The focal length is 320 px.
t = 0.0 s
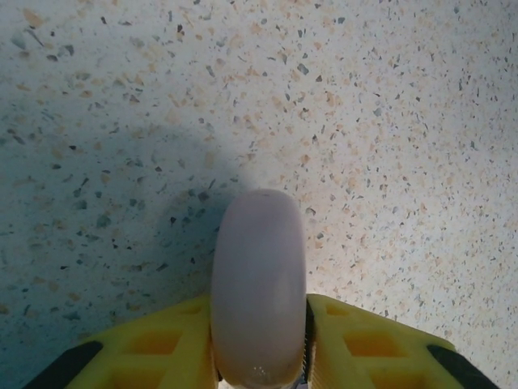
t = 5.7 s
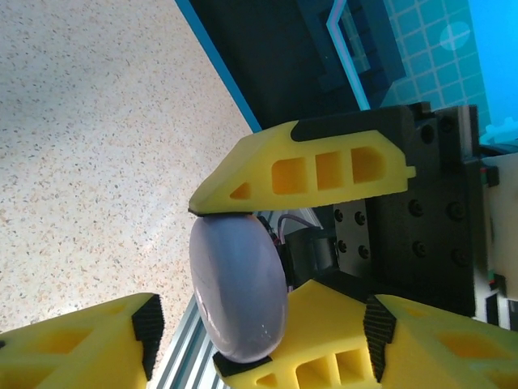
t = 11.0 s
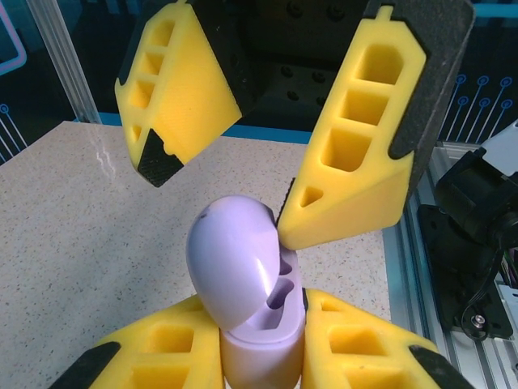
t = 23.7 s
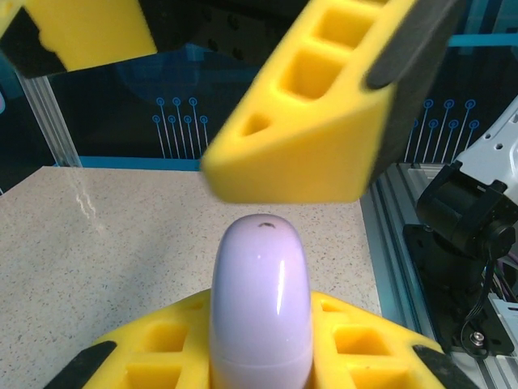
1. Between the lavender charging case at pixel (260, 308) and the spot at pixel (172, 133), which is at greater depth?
the spot at pixel (172, 133)
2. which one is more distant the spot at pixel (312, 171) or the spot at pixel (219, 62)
the spot at pixel (219, 62)
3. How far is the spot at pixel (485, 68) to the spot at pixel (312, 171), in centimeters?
64.3 centimeters
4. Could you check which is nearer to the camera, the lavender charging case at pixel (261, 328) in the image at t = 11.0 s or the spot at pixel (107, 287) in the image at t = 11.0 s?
the lavender charging case at pixel (261, 328) in the image at t = 11.0 s
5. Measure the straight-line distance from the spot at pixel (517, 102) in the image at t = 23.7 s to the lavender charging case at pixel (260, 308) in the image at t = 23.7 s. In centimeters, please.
37.0 centimeters
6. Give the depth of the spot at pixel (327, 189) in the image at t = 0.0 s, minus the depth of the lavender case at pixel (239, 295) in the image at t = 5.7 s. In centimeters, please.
3.9 centimeters
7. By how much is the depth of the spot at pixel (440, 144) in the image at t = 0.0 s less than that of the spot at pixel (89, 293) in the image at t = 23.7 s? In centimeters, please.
26.0 centimeters
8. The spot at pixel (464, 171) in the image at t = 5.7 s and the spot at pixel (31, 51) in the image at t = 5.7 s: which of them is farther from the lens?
the spot at pixel (31, 51) in the image at t = 5.7 s
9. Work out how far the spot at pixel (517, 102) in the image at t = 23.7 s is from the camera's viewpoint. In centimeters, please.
30.3 centimeters
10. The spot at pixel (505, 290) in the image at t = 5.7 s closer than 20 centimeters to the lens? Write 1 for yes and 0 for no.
1
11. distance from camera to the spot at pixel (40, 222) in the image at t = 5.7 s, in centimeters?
25.6 centimeters
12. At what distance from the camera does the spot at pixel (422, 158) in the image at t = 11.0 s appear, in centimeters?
8.2 centimeters
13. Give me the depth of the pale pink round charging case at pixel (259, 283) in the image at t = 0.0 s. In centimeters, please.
6.0 centimeters
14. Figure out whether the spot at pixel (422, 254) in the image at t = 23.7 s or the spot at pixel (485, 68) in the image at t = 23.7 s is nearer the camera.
the spot at pixel (422, 254) in the image at t = 23.7 s
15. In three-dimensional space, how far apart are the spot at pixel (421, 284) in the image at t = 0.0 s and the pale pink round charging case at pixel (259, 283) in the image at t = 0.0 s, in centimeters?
12.2 centimeters
